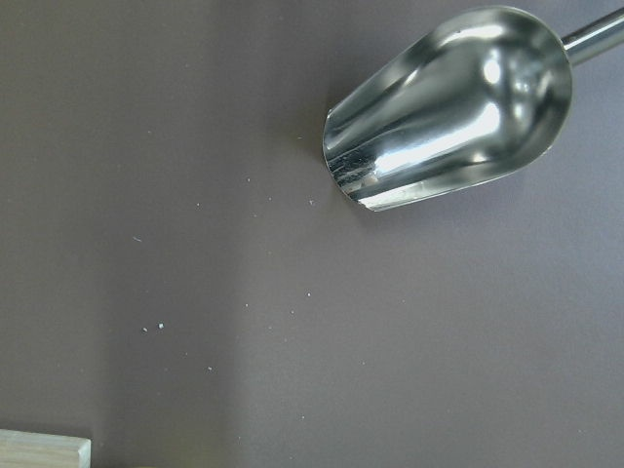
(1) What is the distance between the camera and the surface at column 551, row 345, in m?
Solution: 0.316 m
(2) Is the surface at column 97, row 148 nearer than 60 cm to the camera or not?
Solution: yes
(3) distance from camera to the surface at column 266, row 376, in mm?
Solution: 312 mm
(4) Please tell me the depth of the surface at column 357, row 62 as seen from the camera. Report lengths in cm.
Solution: 29.6 cm
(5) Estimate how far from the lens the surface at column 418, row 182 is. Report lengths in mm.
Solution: 283 mm
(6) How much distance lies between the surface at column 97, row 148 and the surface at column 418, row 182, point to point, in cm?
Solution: 21.0 cm
